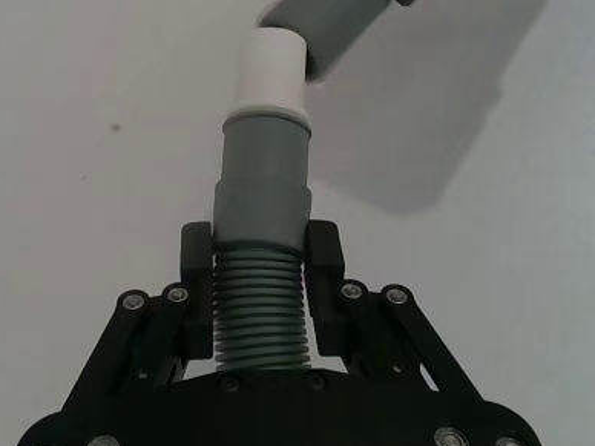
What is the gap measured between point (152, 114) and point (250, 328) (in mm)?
157

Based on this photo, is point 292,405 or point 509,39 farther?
point 509,39

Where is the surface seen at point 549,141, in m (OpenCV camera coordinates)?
(0.102, -0.033, 0.253)

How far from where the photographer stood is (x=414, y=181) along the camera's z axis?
249mm

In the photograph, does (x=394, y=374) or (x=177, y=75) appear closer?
(x=394, y=374)

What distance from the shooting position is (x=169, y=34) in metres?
0.29

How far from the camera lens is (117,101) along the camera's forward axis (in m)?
0.28

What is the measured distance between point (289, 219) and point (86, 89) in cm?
17.2

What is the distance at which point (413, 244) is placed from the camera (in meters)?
0.24

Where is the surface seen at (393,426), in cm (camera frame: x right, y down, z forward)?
(1.5, 3.3, 10.3)

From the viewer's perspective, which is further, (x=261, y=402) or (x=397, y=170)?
(x=397, y=170)

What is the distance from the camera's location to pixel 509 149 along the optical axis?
25.3 centimetres

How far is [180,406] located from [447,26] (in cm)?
23.1

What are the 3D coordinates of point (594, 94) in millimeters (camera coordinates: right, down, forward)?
(123, -54, 260)

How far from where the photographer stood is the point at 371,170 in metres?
0.25

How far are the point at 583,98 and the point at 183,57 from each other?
17.8 centimetres

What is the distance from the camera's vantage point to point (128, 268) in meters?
0.24

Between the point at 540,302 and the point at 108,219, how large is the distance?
17.2cm

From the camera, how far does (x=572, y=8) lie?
0.28 metres

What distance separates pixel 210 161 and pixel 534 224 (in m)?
0.13

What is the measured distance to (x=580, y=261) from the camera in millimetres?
234
